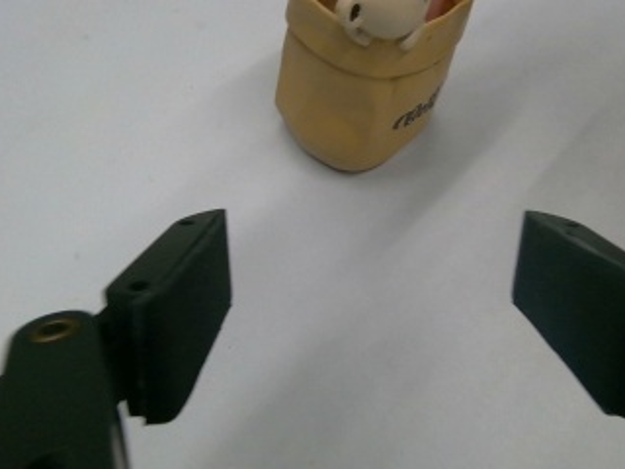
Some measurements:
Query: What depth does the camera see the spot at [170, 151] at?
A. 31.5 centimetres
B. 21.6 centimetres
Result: B
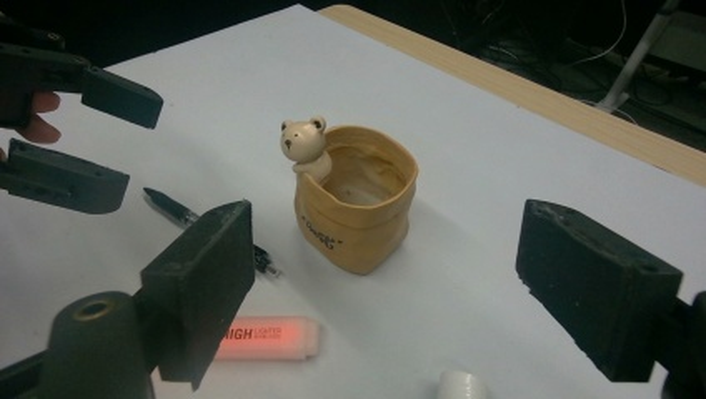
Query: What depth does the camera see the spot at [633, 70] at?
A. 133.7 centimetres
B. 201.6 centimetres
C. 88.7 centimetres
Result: A
